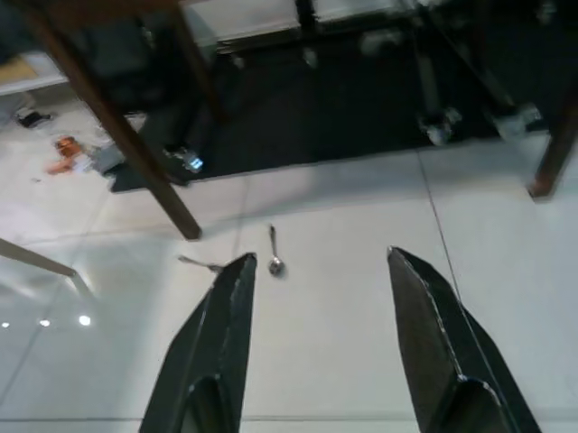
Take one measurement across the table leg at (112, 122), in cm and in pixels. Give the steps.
True span: about 4.6 cm
Edge pixels: (105, 128), (123, 115)
Span in pixels = sqrt((123 - 105)^2 + (128 - 115)^2) = 22 px
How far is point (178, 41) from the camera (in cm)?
113.1
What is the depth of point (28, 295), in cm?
104.6
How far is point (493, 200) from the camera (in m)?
0.914
